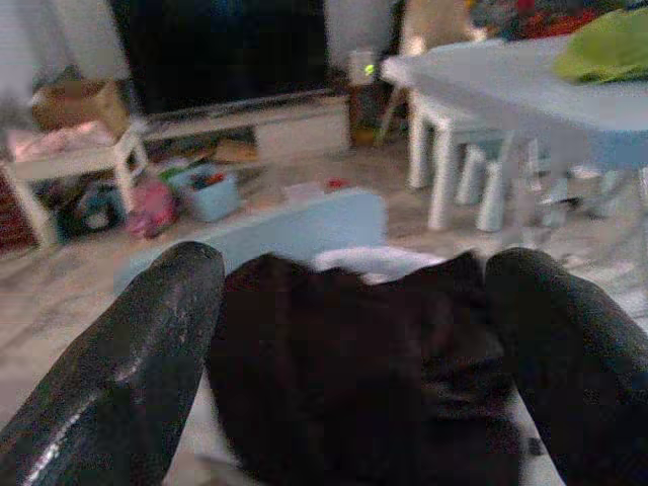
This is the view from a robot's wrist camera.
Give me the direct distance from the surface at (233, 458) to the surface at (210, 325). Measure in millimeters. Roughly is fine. 264 mm
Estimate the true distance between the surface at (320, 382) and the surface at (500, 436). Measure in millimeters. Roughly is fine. 130 mm
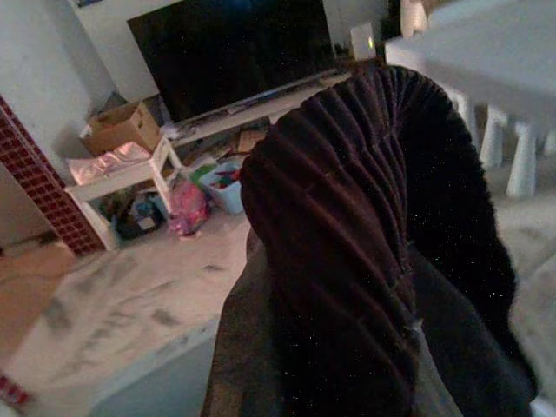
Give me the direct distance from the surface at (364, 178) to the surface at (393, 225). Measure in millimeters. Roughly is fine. 11 mm
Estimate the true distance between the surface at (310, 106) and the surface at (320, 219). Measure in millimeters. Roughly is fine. 22 mm
